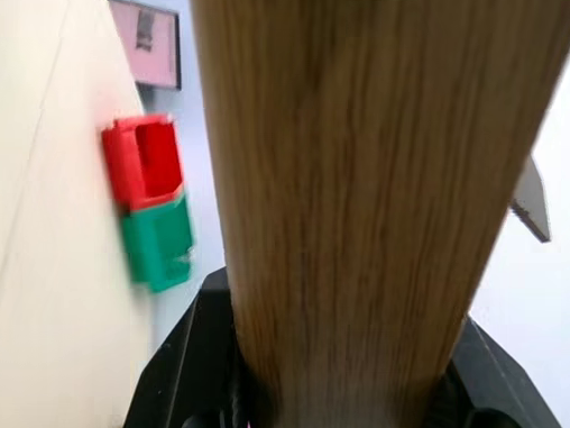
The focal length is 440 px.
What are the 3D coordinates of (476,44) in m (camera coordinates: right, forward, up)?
(0.016, 0.039, 0.014)

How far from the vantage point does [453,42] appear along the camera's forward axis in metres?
0.038

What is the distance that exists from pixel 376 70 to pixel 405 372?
4.1cm

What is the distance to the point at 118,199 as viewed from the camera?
531mm

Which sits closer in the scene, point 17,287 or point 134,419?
point 134,419

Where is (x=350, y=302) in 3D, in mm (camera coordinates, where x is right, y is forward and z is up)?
(8, 53, -11)

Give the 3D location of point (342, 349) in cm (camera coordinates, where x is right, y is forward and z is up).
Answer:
(0.7, 5.6, -1.8)

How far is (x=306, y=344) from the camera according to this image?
5.6cm

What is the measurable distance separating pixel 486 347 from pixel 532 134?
0.036 metres

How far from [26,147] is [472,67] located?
36.7 cm

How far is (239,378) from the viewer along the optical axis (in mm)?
65

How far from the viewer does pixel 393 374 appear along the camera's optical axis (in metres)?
0.060

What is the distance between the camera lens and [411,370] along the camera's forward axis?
0.060 m

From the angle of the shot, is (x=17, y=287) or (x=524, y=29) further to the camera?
(x=17, y=287)

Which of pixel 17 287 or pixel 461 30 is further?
pixel 17 287

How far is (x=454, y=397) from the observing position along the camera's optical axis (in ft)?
0.198

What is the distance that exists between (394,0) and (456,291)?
34 mm

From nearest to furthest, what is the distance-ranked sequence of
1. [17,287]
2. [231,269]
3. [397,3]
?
[397,3], [231,269], [17,287]

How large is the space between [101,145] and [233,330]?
51.3 cm

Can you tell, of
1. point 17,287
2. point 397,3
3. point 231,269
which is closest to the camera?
point 397,3

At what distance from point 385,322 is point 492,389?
0.064 ft

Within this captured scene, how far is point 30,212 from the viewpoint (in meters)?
0.325

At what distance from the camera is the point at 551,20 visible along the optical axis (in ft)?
0.127
